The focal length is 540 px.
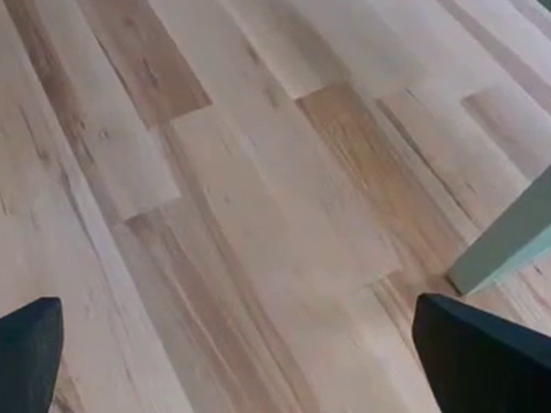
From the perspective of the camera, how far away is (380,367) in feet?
0.856

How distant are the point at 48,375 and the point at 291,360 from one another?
17.6 cm

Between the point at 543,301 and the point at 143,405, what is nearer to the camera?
the point at 143,405

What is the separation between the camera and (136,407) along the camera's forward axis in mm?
235

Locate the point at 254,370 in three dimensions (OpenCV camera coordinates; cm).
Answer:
(-1.0, 7.7, 25.1)

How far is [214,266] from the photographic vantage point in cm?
27.3

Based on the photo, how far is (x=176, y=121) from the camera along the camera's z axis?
31.4cm

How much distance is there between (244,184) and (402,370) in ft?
0.406

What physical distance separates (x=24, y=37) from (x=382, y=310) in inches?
10.87

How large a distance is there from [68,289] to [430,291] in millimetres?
183

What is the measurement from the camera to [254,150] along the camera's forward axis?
311 mm

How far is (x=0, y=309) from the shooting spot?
0.246 metres

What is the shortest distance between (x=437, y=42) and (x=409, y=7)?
0.035 m

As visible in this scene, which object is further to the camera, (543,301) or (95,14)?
(95,14)

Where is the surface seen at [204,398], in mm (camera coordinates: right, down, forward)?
(-33, 89, 241)

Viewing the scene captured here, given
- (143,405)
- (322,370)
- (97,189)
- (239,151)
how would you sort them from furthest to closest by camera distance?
1. (239,151)
2. (97,189)
3. (322,370)
4. (143,405)

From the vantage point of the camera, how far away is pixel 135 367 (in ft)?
0.797

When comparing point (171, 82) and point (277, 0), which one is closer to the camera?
point (171, 82)

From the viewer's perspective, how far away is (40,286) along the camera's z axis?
254 mm

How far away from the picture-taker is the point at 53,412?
0.228 metres

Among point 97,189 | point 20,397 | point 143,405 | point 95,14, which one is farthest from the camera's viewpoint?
point 95,14

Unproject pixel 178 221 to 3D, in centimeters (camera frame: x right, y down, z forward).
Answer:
(-5.2, 0.8, 28.2)

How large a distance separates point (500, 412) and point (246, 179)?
0.225 m
